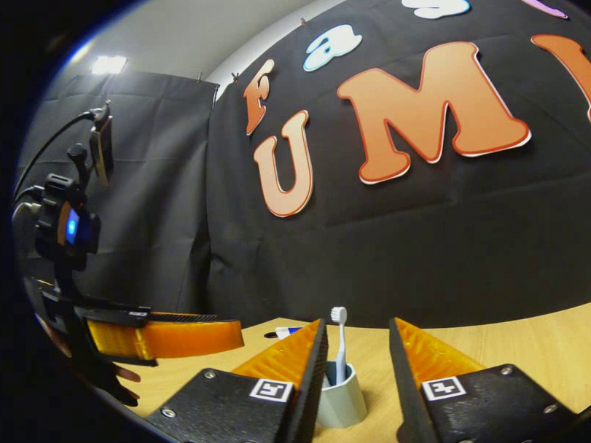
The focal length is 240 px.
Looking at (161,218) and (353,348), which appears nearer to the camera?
(353,348)

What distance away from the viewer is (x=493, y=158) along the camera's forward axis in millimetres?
270

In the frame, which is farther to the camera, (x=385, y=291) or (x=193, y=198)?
(x=193, y=198)

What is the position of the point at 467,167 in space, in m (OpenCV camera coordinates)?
(0.289, -0.109, 0.312)

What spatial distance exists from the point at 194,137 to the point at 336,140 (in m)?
0.83

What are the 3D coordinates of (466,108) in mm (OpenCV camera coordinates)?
(286, -236, 284)

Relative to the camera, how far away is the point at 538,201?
21.7 centimetres

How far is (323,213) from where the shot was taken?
23.08 inches

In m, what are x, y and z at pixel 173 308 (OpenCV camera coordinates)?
(-0.534, 0.394, 0.815)

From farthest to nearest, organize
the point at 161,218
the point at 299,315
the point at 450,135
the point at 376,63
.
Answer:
the point at 161,218 → the point at 299,315 → the point at 376,63 → the point at 450,135

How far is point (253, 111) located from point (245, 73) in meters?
0.37

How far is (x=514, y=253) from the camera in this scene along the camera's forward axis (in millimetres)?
260

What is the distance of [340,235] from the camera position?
21.68 inches

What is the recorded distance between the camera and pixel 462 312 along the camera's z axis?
0.34m

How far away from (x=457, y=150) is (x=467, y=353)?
401 millimetres

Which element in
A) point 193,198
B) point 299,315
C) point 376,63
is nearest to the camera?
point 376,63

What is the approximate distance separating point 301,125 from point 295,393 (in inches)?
26.28

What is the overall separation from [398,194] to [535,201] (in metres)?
0.27

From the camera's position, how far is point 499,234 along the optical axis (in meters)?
0.28

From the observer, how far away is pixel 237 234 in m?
0.92

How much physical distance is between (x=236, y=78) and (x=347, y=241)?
3.890 feet

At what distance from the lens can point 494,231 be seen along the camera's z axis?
288 millimetres

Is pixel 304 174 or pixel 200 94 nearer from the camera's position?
pixel 304 174
